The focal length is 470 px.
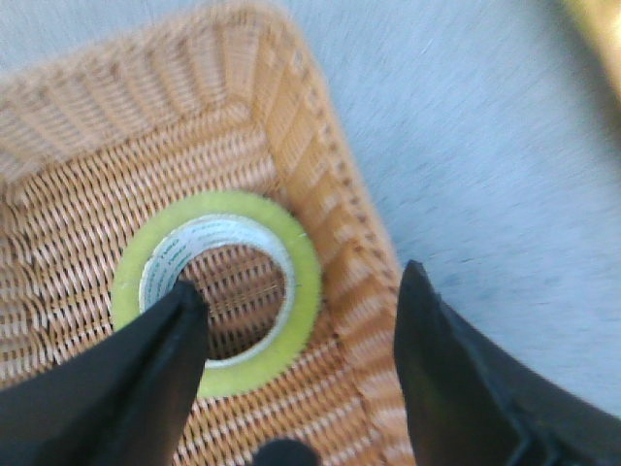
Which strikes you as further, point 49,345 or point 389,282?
point 49,345

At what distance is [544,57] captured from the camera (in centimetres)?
36.8

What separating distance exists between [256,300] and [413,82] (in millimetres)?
202

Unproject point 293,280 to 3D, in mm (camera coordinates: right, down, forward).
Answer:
(-10, 37, 258)

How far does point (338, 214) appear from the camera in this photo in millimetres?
274

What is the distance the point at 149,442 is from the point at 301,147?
227 millimetres

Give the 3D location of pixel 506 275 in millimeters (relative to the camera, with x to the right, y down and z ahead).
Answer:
(130, 43, 321)

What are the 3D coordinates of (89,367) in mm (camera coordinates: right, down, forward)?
(-35, 24, 75)

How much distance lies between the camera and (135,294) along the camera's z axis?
0.837ft

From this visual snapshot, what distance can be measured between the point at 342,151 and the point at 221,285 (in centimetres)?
11.7

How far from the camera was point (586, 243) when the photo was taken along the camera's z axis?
1.069 ft

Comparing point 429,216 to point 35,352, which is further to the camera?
point 429,216

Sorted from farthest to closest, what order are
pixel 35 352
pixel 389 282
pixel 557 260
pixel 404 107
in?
1. pixel 404 107
2. pixel 557 260
3. pixel 35 352
4. pixel 389 282

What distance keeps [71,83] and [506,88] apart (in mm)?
300

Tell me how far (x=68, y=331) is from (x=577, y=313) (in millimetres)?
326

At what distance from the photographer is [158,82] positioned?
0.307m

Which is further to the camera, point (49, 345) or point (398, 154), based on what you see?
point (398, 154)

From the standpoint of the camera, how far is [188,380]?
0.336 feet

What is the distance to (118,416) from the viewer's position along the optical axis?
72 millimetres

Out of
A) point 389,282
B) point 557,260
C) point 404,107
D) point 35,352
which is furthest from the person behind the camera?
point 404,107

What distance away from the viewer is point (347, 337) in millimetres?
287

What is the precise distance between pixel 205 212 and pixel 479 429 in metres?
0.216

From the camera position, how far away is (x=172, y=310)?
0.317ft
